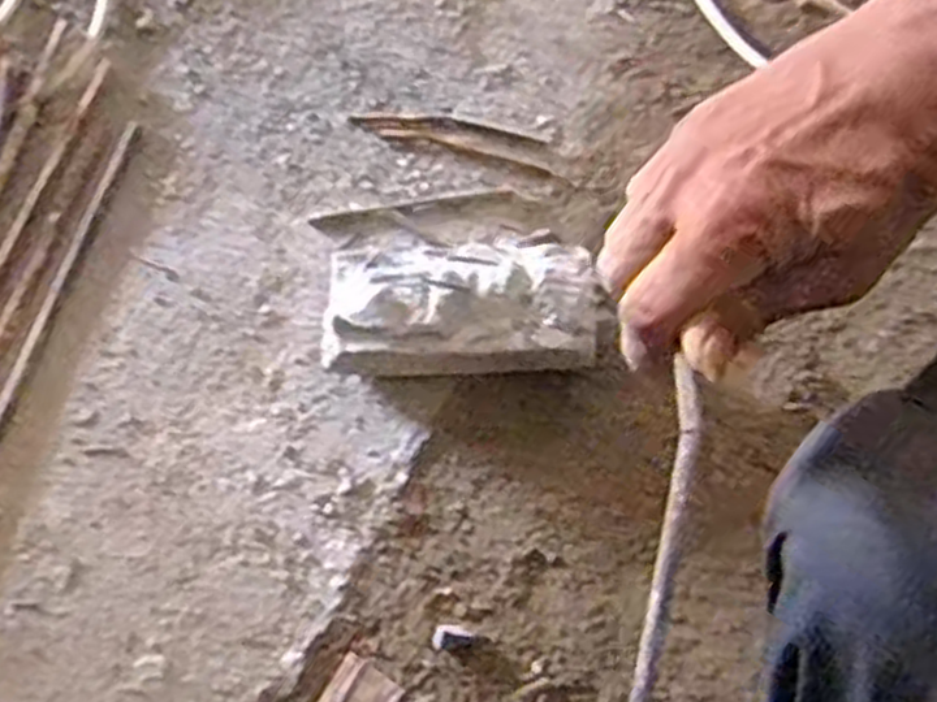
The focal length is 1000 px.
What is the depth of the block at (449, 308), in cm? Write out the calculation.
Edges: (324, 315), (612, 315)
Actual size ≈ 20.1 cm
Size in pixels = 612 - 324 = 288 px
Distance from the camera = focal length · actual size / size in pixels = 1000 · 20.1 / 288 = 69.8 cm
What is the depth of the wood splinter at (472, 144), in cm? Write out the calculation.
Edges: (351, 115), (562, 163)
Actual size ≈ 16.8 cm
Size in pixels = √((562 - 351)² + (163 - 115)²) = 216 px
Distance from the camera = focal length · actual size / size in pixels = 1000 · 16.8 / 216 = 77.8 cm
